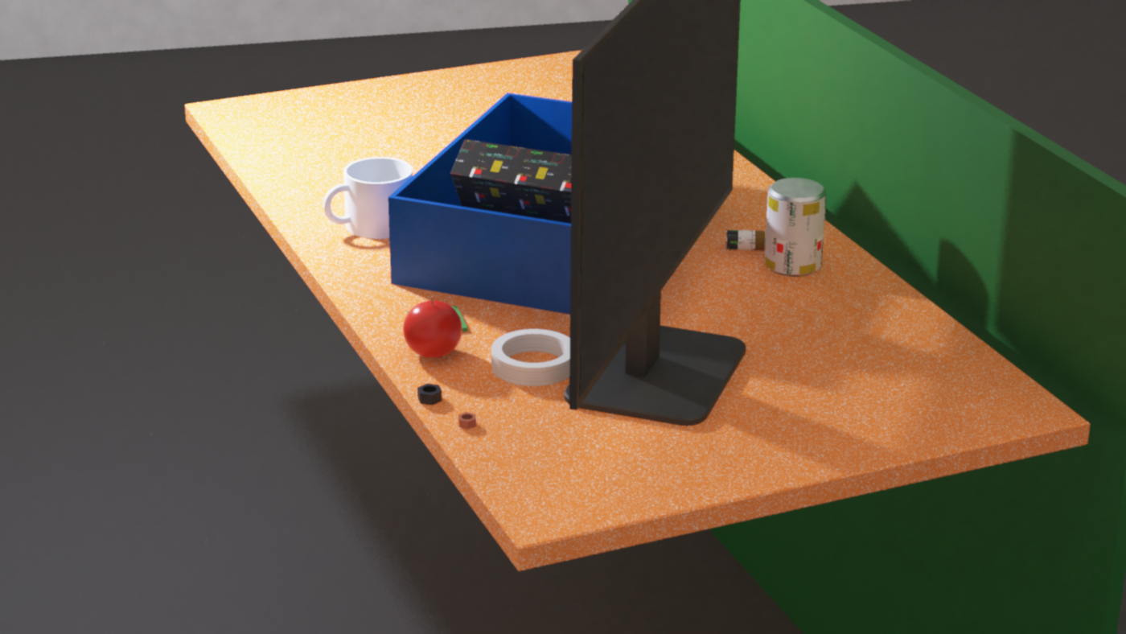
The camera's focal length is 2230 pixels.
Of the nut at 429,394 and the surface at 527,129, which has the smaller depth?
the nut at 429,394

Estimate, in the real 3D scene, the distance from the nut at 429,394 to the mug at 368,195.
about 0.48 m

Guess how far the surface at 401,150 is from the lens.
about 3.25 m

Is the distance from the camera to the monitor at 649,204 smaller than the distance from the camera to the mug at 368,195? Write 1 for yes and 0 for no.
1

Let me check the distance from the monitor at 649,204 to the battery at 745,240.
about 0.49 m

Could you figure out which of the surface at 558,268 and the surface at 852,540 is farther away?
the surface at 852,540

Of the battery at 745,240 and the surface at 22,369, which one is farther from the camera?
the surface at 22,369

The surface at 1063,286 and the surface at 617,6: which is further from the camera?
the surface at 617,6

